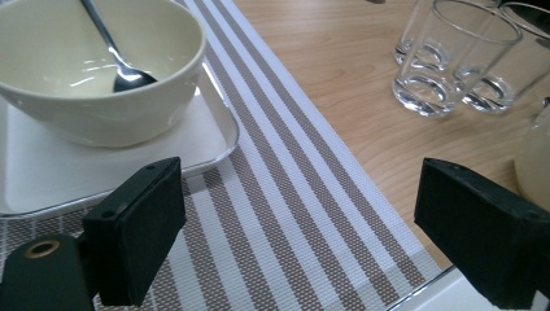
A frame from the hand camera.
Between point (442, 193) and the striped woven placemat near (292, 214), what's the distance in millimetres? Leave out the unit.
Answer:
113
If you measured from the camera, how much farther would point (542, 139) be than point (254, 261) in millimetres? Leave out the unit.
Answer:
35
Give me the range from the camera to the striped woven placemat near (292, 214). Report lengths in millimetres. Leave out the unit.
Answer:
186
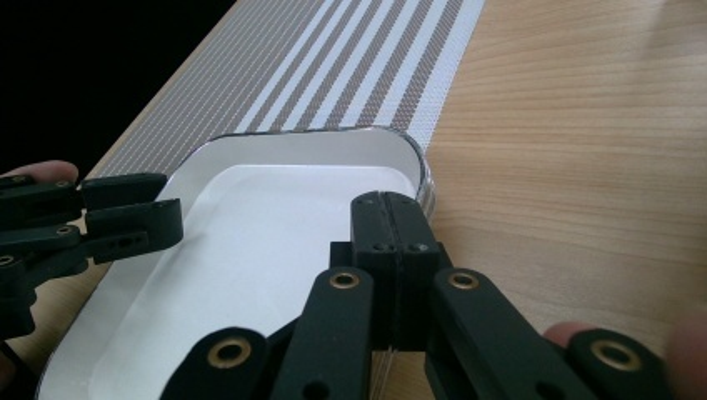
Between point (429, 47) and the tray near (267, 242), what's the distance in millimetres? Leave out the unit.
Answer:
151
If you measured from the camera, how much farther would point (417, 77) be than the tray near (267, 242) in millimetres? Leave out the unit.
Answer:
33
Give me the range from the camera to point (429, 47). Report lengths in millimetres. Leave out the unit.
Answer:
221
